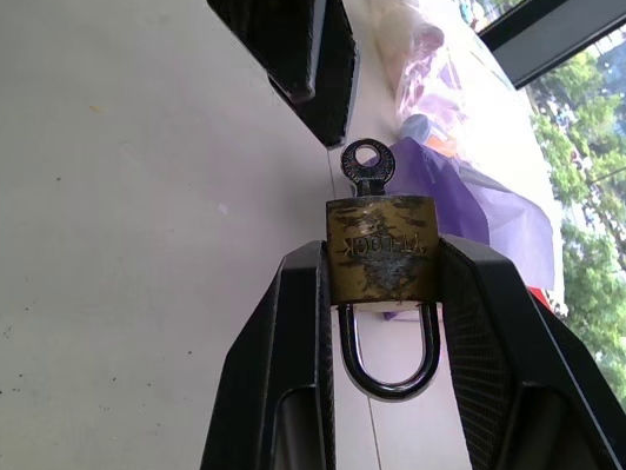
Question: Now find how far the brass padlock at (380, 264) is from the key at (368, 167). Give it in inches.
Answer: 1.3in

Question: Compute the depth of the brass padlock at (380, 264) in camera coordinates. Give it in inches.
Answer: 3.8in

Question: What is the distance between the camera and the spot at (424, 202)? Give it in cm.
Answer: 10.2cm

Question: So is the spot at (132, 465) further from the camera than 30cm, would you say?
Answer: nope

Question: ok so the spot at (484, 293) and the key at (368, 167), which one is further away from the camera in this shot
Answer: the key at (368, 167)

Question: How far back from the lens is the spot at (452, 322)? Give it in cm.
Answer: 8.7cm

